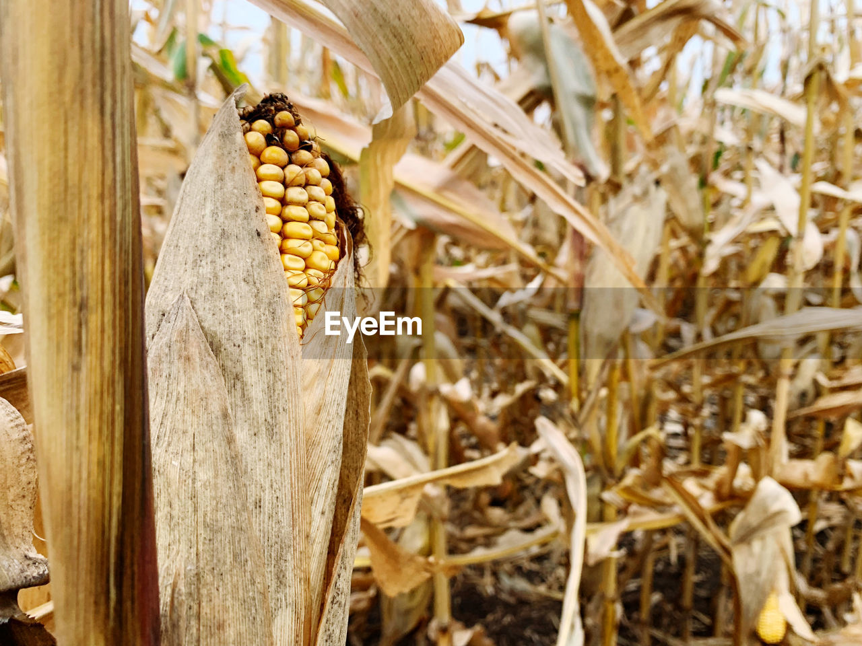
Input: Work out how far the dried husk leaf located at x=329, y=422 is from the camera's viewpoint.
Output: about 32.5 cm
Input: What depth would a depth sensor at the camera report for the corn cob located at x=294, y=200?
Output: about 34.5 cm
